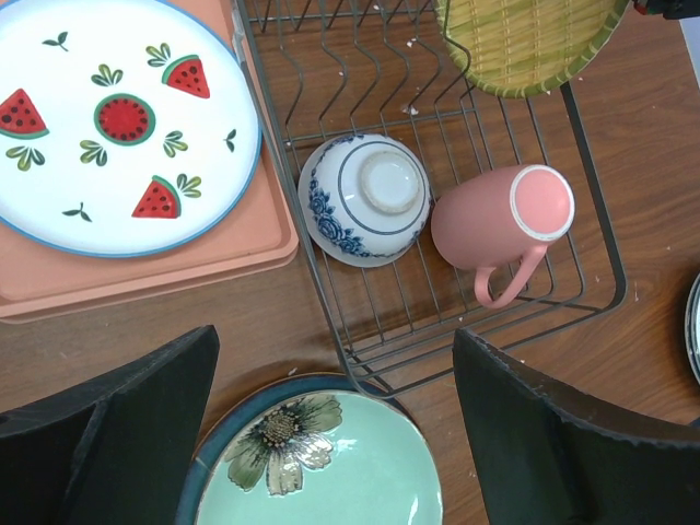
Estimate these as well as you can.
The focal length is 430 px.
Horizontal centring requires the pink mug to move toward the left.
direction to move the plate at (129, 130) to reach the dish rack at (343, 66), left or right: right
In the frame, the plate at (129, 130) relative to the small blue-and-white bowl at (363, 183) is on the left.
